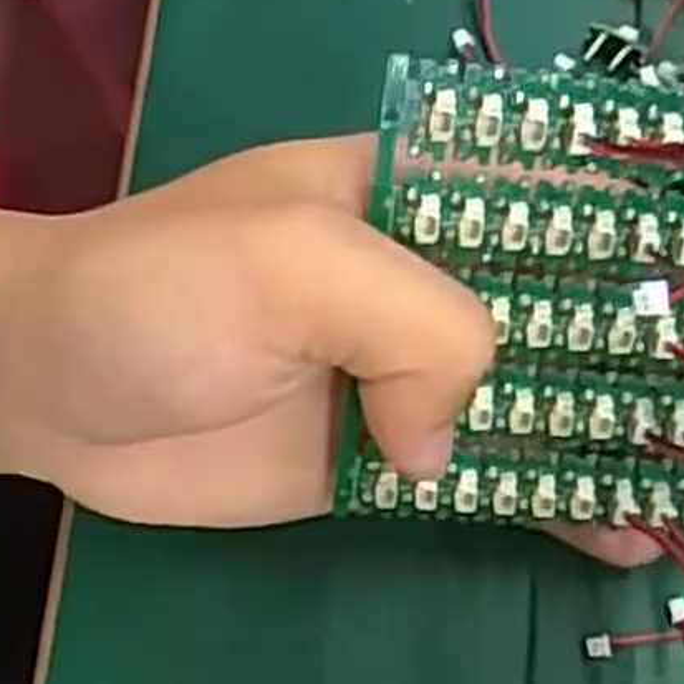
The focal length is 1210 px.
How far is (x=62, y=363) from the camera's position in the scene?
0.663 feet

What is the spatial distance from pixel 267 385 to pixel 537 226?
5.3 centimetres

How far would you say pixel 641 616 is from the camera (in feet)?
0.832

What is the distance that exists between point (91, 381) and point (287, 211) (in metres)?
0.044

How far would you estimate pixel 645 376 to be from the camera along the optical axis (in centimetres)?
22.1

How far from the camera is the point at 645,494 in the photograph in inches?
9.07

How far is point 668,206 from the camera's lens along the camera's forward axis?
0.204m

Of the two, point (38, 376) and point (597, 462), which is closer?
point (38, 376)

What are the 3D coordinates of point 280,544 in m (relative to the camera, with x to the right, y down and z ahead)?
(-0.013, 0.044, 0.268)

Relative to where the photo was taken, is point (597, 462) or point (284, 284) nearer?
point (284, 284)

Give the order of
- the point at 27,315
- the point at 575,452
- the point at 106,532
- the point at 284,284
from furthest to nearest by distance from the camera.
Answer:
the point at 106,532, the point at 575,452, the point at 27,315, the point at 284,284

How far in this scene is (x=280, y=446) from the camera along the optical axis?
0.229m

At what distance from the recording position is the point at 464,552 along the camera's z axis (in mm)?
263

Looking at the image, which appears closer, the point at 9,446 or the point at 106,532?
the point at 9,446

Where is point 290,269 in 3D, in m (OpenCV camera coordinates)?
(-0.008, -0.011, 0.183)

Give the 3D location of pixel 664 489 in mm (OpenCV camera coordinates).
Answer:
(61, 28, 229)

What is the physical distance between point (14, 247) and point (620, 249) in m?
0.106

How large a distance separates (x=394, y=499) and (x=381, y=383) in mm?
40

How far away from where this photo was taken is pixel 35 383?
0.688 feet

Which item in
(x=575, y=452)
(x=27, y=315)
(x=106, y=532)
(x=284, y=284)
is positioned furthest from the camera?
(x=106, y=532)

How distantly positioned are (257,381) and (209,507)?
0.173 ft

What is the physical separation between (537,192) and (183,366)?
0.065 m

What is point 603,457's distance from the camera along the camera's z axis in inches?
9.03
